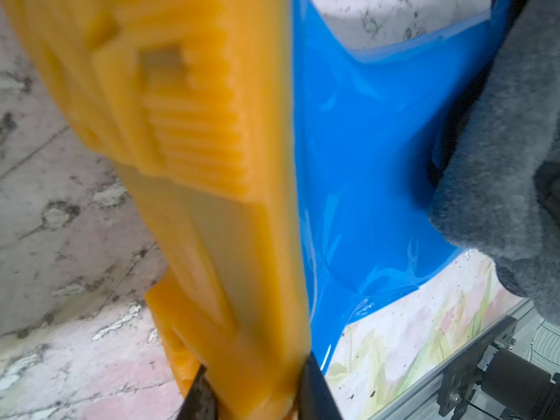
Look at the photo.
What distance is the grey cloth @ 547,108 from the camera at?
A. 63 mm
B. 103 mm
B. 103 mm
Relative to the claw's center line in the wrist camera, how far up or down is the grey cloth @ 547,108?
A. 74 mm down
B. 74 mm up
B. 74 mm up
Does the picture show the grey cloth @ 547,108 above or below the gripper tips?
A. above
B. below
A. above
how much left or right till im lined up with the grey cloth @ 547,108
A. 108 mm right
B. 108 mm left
A. 108 mm right
